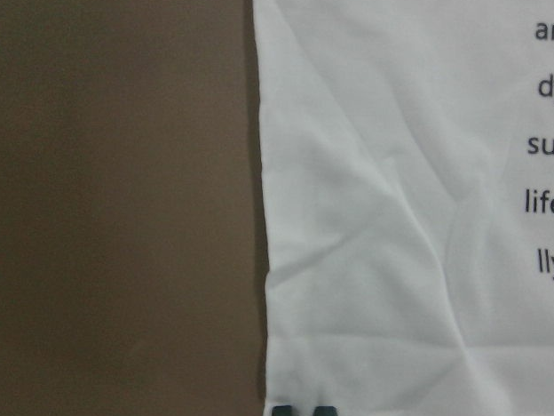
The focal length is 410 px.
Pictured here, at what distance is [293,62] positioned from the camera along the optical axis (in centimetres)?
15.6

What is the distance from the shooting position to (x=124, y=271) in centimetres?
14.9

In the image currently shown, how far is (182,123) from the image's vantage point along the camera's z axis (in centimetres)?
15.3

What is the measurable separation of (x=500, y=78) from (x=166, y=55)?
0.421 ft

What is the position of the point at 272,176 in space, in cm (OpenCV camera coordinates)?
(-0.2, -1.2, 15.4)

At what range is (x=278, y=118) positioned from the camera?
6.09 inches

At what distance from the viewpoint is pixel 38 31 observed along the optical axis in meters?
0.150

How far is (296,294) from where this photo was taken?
0.153 meters

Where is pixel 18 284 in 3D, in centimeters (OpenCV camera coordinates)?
(-9.2, 2.7, 14.7)

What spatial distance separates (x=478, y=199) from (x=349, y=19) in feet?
0.278

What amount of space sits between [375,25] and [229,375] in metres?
0.142

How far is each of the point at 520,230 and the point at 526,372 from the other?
0.055 meters

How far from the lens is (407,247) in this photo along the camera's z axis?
0.509ft

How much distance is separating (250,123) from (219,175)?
2.3 cm

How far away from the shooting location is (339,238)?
15.4cm

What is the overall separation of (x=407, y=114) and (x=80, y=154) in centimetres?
12.2

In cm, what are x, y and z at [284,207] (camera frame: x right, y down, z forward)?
(0.3, 0.0, 15.4)

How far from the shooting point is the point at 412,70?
158mm
